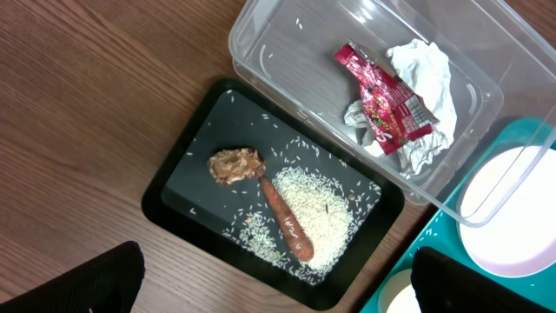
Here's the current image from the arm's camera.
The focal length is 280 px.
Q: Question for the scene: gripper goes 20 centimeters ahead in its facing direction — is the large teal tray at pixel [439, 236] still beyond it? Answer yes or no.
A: yes
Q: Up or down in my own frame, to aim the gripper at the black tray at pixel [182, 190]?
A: down
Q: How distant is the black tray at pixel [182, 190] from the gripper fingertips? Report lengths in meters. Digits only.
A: 0.284
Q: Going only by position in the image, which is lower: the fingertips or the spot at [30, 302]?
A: the spot at [30, 302]
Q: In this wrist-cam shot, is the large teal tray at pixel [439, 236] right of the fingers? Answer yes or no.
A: yes
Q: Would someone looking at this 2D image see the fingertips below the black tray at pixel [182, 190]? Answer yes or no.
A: yes
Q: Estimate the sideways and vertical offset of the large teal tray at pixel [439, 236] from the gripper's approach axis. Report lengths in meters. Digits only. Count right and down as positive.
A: 0.227, 0.204
